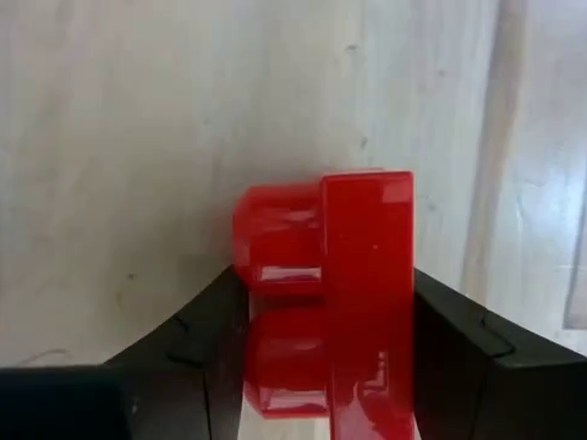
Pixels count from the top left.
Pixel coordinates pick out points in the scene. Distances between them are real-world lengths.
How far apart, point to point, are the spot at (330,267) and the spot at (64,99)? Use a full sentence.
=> The distance separating the spot at (330,267) and the spot at (64,99) is roughly 7.7 cm.
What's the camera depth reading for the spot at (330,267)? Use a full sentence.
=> The range from the camera to the spot at (330,267) is 8.0 cm.
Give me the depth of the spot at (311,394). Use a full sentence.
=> The z-distance from the camera to the spot at (311,394) is 8.9 cm.
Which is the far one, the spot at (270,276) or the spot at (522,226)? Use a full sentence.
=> For the spot at (270,276) versus the spot at (522,226), the deeper object is the spot at (522,226).
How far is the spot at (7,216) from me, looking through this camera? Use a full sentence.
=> Seen from the camera, the spot at (7,216) lies at a depth of 9.7 cm.
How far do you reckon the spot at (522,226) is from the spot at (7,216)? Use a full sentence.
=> distance from the spot at (522,226) to the spot at (7,216) is roughly 15.0 cm
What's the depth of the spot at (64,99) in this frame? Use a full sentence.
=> The spot at (64,99) sits 9.7 cm from the camera.
